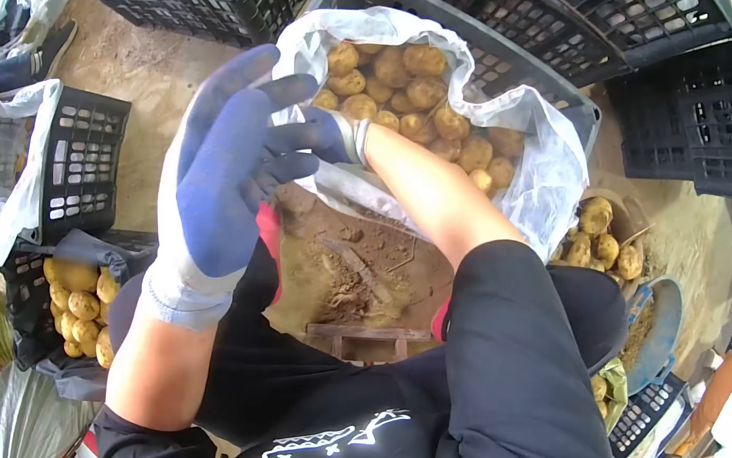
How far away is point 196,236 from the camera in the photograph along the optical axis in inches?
5.69

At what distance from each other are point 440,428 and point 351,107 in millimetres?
569

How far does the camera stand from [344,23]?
39.6cm

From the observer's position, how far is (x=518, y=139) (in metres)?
0.615

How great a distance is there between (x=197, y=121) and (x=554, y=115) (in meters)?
0.508

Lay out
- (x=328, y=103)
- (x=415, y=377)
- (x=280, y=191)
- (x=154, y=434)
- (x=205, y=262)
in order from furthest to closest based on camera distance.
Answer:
(x=280, y=191) → (x=328, y=103) → (x=415, y=377) → (x=154, y=434) → (x=205, y=262)

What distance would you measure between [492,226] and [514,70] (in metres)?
0.354

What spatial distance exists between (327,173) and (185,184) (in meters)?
0.294

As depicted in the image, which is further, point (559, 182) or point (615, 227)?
point (615, 227)

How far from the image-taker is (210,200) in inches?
5.49

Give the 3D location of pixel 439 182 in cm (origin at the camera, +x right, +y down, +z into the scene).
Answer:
(7.4, -4.8, 32.3)

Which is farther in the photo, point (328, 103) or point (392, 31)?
point (328, 103)

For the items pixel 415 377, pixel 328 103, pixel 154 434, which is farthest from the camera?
pixel 328 103

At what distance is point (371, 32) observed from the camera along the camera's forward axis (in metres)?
0.411

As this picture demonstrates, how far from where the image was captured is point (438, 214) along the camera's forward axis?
0.321 m

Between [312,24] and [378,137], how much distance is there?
7.51 inches

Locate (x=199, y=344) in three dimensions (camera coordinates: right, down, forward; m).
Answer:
(-0.124, 0.084, 0.207)

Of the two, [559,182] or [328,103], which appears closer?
[559,182]

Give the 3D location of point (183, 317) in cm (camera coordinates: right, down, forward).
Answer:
(-11.3, 5.3, 17.3)

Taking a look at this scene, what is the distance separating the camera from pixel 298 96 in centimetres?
18.5

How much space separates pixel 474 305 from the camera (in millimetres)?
239

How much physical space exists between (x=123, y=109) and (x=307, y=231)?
595mm

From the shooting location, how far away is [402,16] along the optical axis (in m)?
0.420
